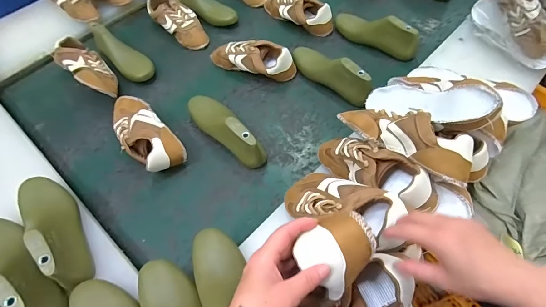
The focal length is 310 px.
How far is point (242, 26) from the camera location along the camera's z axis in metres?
1.014

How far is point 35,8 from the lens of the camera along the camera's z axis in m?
1.201

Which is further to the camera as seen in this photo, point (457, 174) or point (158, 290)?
point (158, 290)

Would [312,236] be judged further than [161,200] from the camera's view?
No

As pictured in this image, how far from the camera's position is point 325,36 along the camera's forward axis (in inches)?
37.20

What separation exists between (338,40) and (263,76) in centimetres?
25.7

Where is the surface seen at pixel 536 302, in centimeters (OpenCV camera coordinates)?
(21.9, 12.4, 23.7)

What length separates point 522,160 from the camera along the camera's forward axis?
27.39 inches

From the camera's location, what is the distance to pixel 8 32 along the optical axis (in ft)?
3.652

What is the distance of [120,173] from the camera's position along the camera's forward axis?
744 mm

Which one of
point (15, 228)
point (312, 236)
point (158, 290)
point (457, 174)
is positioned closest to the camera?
point (312, 236)

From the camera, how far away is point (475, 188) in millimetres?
653

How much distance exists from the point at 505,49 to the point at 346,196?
2.019 ft

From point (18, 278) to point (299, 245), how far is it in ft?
1.548

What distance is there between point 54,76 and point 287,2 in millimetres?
695

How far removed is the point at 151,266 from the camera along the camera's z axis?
1.725 feet

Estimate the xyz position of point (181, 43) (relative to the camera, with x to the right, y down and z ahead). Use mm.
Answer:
(-266, -324, 969)

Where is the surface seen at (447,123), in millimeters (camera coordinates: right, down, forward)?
(289, -48, 496)

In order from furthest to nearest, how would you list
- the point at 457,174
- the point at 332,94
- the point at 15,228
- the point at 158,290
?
the point at 332,94 > the point at 15,228 > the point at 158,290 > the point at 457,174

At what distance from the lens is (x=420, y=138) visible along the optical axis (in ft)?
1.537

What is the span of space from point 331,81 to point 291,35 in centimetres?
27.2

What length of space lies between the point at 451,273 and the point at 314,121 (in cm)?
52.8

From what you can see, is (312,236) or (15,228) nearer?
(312,236)
